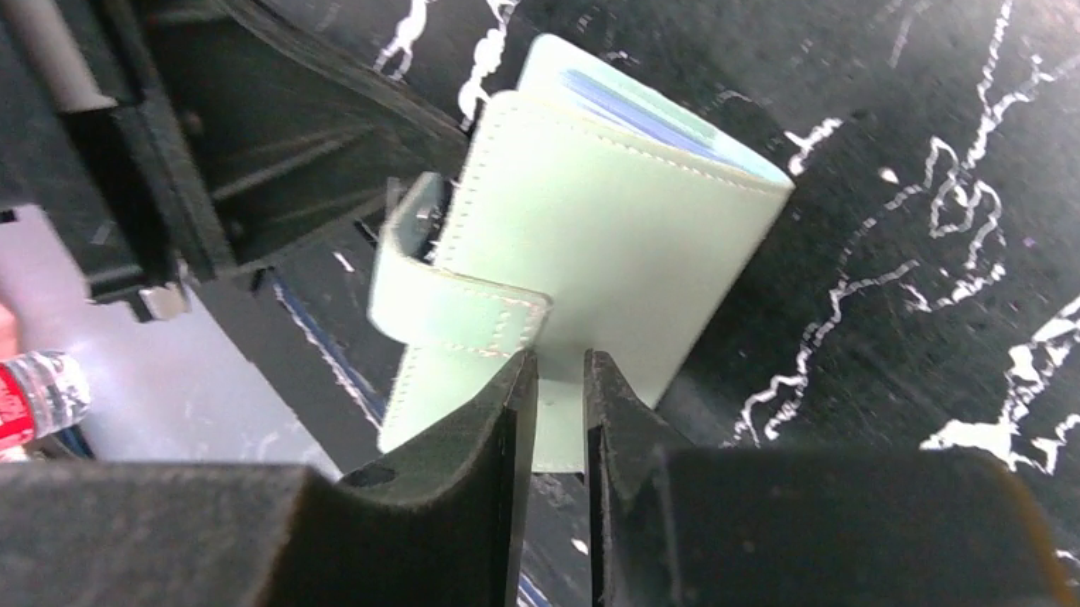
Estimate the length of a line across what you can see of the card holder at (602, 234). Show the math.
Real size ≈ 8.3 cm
Edge pixels: (380, 248), (691, 348)
Size in the image = √((691 - 380)² + (348 - 248)²) = 327 px
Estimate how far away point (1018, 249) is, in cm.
13.1
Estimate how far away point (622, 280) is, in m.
0.146
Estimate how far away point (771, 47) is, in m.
0.147
